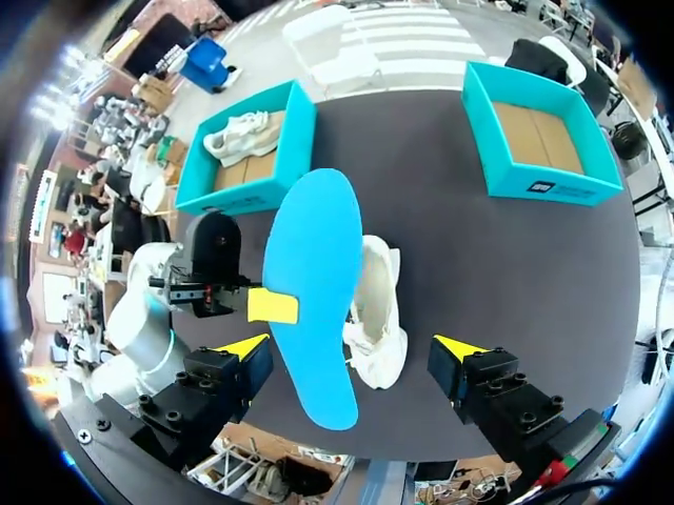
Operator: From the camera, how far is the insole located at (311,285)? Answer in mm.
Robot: approx. 169mm
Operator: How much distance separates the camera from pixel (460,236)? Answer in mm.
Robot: approx. 407mm
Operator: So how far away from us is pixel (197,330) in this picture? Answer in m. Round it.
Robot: approx. 0.57m
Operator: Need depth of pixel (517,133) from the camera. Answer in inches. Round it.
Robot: approx. 15in
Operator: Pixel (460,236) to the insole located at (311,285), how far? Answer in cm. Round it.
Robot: approx. 35cm
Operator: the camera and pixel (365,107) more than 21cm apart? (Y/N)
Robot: Y
